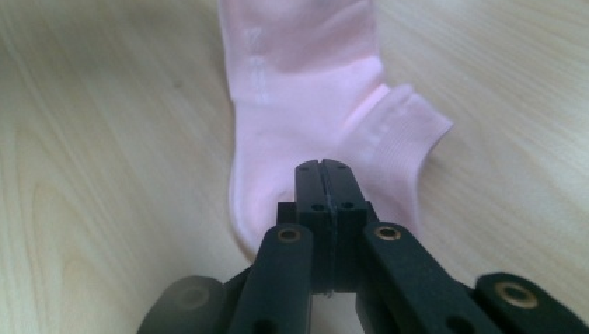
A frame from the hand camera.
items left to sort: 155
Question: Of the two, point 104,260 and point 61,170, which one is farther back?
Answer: Point 61,170

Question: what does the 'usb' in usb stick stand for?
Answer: universal serial bus

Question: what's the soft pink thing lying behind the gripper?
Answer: it looks like a pink ankle sock.

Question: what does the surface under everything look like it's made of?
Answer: light wood

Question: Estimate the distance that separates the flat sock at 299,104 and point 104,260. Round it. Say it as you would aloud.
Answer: Eleven centimetres

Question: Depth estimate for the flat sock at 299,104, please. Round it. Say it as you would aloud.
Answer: Sixteen centimetres

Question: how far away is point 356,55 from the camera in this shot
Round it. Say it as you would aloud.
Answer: Seventeen centimetres

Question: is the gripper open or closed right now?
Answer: it's closed

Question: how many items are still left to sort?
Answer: there are 155 items left to sort.

